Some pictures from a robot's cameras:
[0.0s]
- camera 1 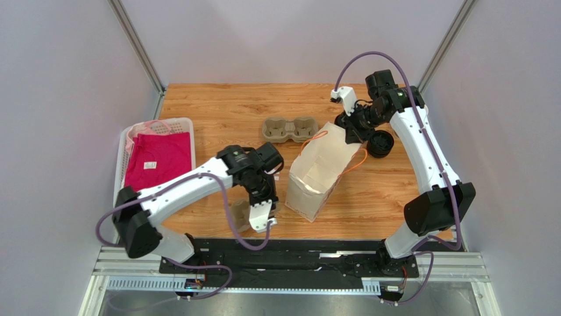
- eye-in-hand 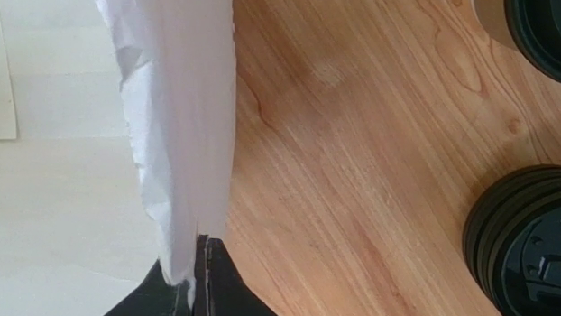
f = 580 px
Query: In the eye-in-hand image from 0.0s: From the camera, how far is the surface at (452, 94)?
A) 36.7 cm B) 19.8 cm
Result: A) 36.7 cm
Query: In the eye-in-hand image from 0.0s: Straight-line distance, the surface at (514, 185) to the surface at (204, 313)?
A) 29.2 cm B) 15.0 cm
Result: A) 29.2 cm
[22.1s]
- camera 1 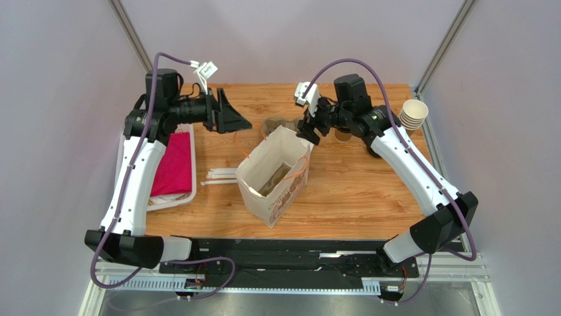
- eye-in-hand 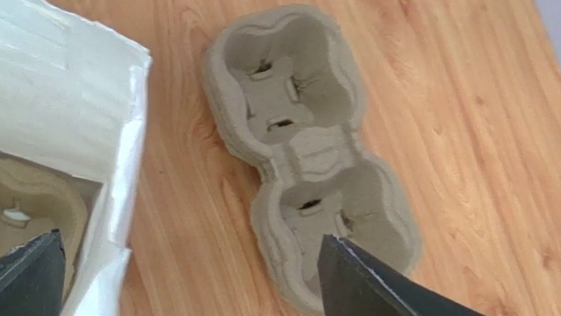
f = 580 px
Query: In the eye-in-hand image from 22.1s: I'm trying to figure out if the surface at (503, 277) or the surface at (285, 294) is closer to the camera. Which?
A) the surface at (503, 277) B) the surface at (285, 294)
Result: B) the surface at (285, 294)
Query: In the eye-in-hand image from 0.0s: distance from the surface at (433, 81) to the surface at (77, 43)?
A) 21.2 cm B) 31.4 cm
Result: A) 21.2 cm
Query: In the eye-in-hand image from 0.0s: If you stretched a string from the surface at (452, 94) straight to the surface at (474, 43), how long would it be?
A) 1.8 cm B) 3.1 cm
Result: B) 3.1 cm
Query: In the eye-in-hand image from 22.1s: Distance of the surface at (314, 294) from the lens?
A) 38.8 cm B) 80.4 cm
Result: A) 38.8 cm
